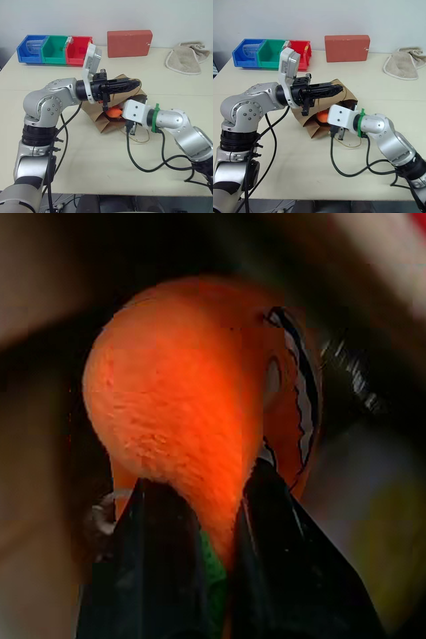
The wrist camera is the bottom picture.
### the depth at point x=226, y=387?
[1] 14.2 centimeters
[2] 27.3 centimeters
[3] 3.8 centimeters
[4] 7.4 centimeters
4

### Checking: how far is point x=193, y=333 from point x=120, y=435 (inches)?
0.7 inches

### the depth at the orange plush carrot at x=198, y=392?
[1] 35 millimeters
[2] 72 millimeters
2

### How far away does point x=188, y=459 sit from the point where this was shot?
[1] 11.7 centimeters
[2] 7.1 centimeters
2

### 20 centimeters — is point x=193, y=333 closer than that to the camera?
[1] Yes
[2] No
1

